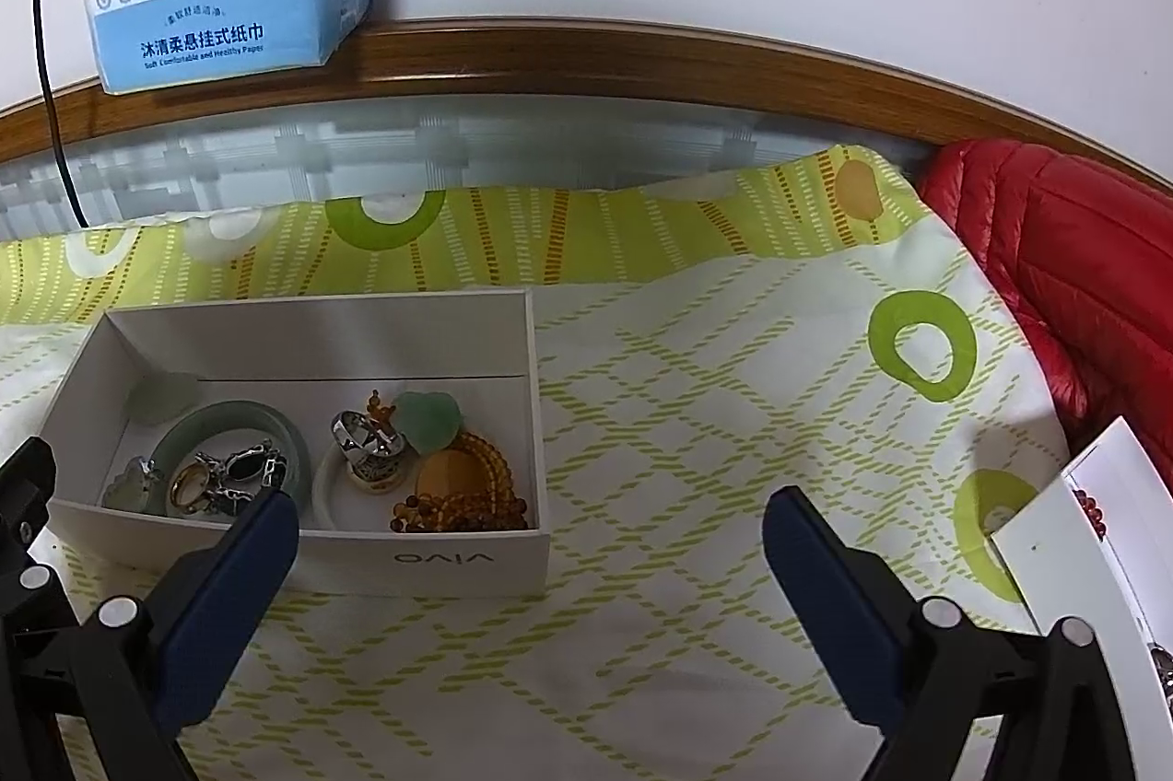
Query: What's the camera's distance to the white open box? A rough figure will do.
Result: around 143mm
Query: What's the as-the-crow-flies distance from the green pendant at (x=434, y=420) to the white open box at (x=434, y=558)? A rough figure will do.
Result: around 62mm
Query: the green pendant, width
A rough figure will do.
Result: around 25mm
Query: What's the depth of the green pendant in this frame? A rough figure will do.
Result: around 196mm
